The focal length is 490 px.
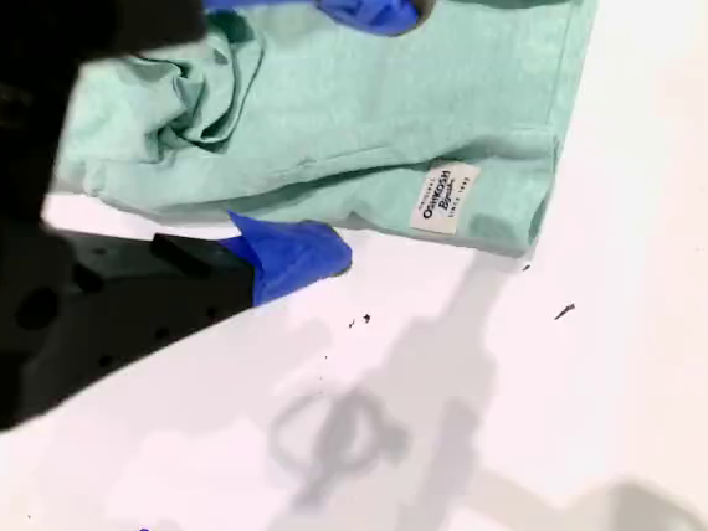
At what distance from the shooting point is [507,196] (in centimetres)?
15.2

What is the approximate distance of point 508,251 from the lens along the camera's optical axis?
0.152 meters

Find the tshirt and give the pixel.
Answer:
(467,117)

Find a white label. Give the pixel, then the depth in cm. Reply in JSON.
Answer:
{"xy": [437, 201], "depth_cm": 16.4}

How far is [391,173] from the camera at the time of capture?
17.5cm

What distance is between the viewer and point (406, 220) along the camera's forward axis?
16.9 cm

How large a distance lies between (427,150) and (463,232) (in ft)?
0.102

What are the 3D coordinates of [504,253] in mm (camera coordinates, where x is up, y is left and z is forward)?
(4, -47, 153)

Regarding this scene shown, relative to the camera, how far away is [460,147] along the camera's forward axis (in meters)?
0.162

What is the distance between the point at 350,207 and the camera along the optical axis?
181mm

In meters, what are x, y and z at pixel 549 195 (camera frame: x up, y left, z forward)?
(0.022, -0.061, 0.151)

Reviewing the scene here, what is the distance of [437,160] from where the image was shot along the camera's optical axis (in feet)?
0.549

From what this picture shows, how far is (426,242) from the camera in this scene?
16.8 cm
